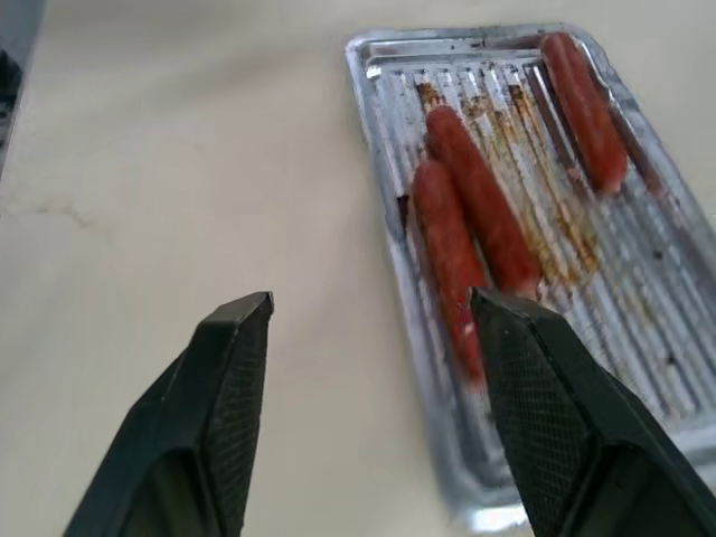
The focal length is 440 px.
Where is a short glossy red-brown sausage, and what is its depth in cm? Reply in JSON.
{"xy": [455, 265], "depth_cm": 17.8}
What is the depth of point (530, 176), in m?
0.22
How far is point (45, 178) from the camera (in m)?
0.21
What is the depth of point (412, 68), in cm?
23.8
